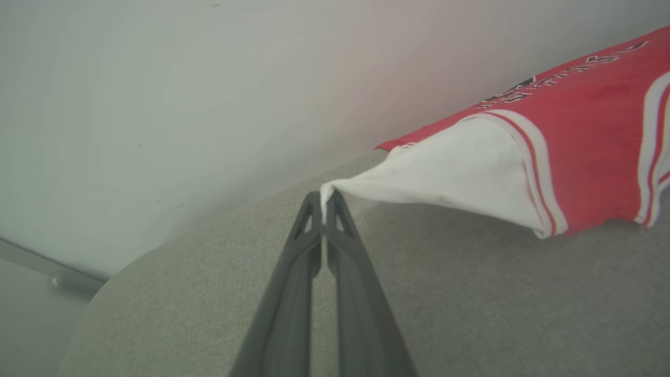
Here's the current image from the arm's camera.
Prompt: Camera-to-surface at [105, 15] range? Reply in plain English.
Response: The estimated depth of the surface at [105, 15] from the camera is 279 mm.

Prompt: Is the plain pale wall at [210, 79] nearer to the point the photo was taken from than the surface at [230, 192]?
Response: Yep

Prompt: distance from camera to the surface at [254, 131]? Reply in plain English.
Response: In camera coordinates, the surface at [254, 131] has a depth of 394 mm.

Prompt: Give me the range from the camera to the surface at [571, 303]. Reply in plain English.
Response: The distance between the lens and the surface at [571, 303] is 140 mm.

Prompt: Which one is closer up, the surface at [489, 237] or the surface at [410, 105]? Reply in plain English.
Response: When the surface at [489, 237] and the surface at [410, 105] are compared by distance to the camera, the closer is the surface at [489, 237].

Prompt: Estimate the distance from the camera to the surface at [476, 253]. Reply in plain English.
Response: The depth of the surface at [476, 253] is 176 mm.

